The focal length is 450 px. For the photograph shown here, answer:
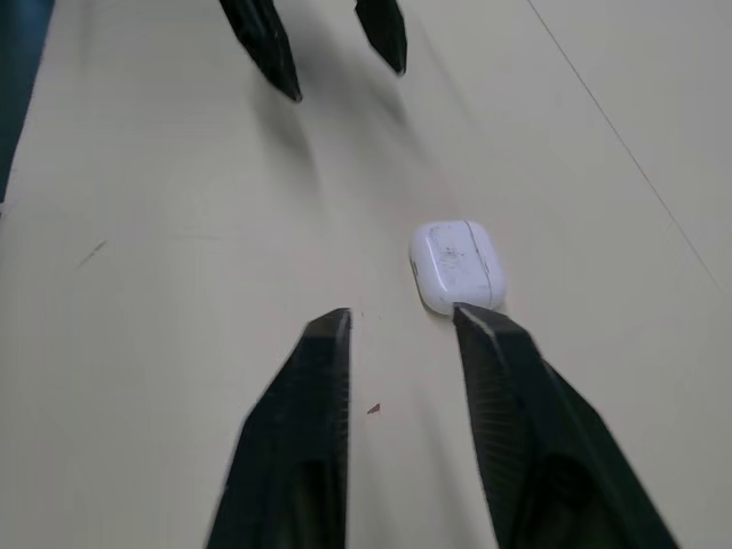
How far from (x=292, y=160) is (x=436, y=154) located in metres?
0.091

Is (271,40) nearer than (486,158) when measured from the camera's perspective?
Yes

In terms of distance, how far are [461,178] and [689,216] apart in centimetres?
15.7

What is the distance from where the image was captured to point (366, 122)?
288 mm

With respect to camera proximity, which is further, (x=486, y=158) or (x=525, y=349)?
(x=486, y=158)

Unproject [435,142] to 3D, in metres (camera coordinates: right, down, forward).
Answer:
(0.044, -0.087, 0.290)

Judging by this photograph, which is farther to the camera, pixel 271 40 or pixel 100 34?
pixel 100 34

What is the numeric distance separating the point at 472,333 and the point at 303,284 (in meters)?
0.147

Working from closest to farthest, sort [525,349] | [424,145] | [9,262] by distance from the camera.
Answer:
[525,349], [9,262], [424,145]

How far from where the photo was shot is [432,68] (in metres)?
0.329

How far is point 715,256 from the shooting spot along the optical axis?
0.278 m

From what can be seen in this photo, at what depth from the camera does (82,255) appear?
0.213 metres

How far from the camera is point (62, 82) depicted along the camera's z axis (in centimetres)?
26.9

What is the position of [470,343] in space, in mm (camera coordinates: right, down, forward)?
(20, 13, 87)

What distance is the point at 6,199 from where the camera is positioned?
8.74 inches

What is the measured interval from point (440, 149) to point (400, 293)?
112 mm

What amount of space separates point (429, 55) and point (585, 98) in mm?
124

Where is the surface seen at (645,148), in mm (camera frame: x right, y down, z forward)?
(202, -93, 321)

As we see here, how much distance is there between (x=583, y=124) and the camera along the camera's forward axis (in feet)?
1.066

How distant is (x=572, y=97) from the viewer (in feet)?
1.113

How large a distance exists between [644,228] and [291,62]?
23.5 cm

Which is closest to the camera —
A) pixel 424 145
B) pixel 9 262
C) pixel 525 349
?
pixel 525 349

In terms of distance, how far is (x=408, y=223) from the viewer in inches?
9.94
